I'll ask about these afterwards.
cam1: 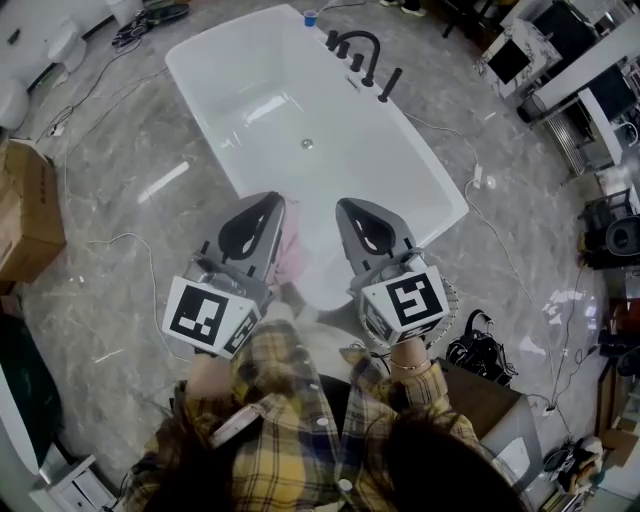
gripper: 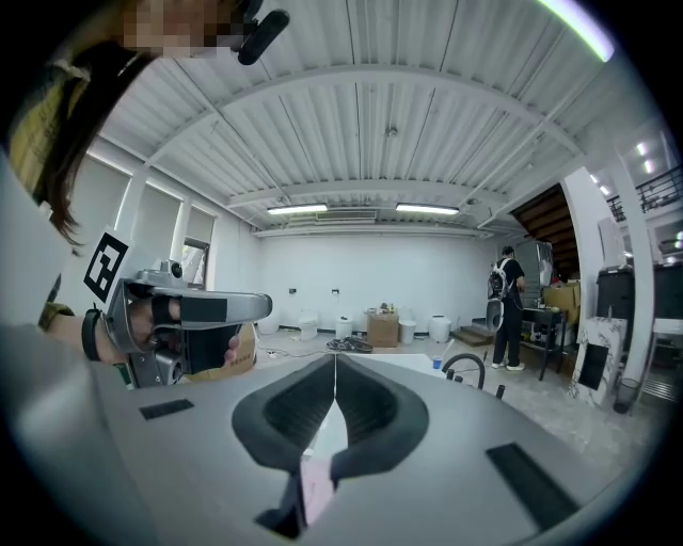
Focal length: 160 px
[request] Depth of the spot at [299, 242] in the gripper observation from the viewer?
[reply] 4.07 m
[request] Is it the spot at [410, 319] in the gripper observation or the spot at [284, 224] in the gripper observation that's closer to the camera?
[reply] The spot at [410, 319] in the gripper observation
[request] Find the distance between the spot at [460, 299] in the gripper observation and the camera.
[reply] 3.41 m
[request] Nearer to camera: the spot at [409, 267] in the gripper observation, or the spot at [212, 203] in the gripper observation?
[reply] The spot at [212, 203] in the gripper observation
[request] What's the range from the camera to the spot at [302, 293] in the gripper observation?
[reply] 3.97 m
